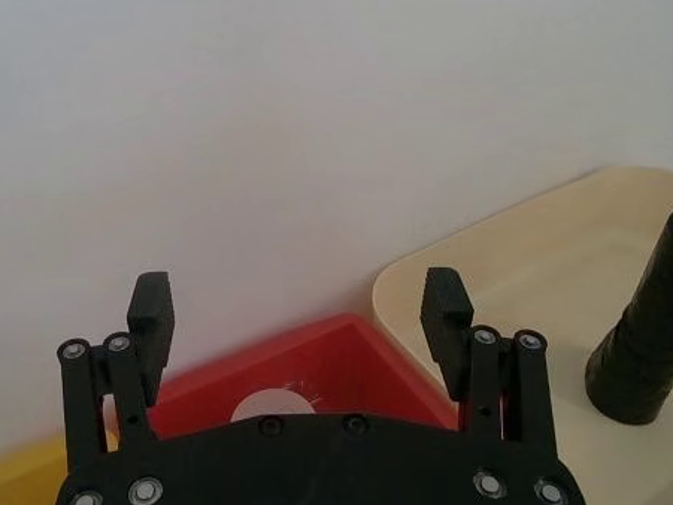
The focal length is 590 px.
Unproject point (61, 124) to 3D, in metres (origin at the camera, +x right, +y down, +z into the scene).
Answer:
(-0.121, -0.056, 0.247)

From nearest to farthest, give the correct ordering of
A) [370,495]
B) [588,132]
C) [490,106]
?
1. [370,495]
2. [490,106]
3. [588,132]

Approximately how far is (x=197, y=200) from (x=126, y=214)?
0.041m

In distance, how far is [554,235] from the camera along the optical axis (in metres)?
0.571

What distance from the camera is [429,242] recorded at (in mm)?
479

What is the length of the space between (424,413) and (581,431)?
0.144 meters

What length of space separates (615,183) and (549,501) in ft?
1.782

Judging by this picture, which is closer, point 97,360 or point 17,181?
point 97,360

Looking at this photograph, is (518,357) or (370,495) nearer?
(370,495)

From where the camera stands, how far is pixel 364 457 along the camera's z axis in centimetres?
11.0

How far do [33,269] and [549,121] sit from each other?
1.329 feet

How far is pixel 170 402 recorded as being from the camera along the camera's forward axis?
358 millimetres

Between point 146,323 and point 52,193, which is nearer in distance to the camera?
point 146,323

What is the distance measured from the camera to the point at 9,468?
0.315m

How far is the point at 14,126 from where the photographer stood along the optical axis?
0.770 ft

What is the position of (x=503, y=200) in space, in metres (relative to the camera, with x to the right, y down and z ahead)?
(0.142, -0.044, 0.516)

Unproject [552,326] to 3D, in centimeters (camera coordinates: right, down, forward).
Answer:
(18.9, 6.5, 53.5)

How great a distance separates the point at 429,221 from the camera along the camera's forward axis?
18.21 inches

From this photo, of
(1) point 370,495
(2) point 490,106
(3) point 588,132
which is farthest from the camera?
(3) point 588,132

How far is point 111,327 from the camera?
32.2 cm

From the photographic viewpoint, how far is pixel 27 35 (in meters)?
0.221

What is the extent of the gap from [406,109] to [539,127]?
0.161m

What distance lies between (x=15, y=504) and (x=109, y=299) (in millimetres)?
129
